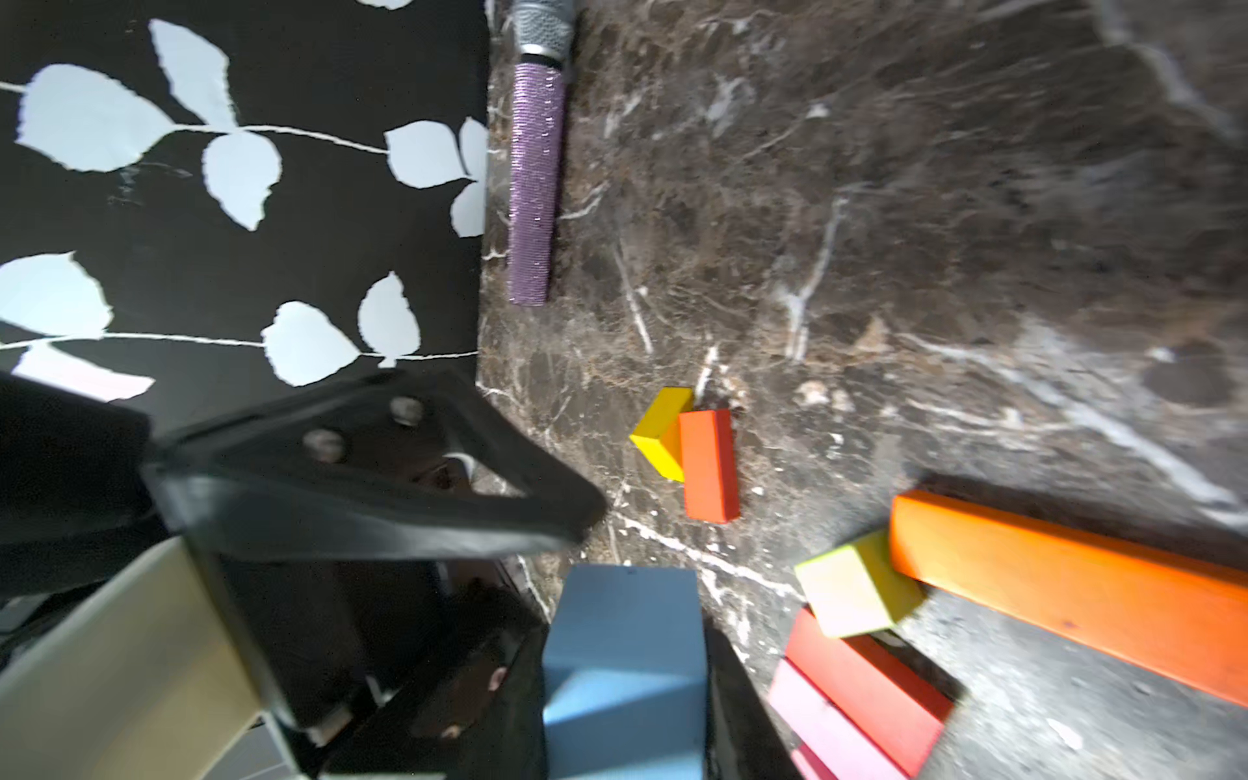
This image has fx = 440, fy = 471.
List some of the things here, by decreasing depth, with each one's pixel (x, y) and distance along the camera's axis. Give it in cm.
purple glitter microphone: [544, 28], 33.9 cm
yellow-green block: [656, 435], 26.6 cm
orange block: [711, 489], 24.8 cm
pink block: [844, 749], 19.3 cm
orange block: [904, 715], 17.2 cm
yellow-green block: [854, 588], 17.1 cm

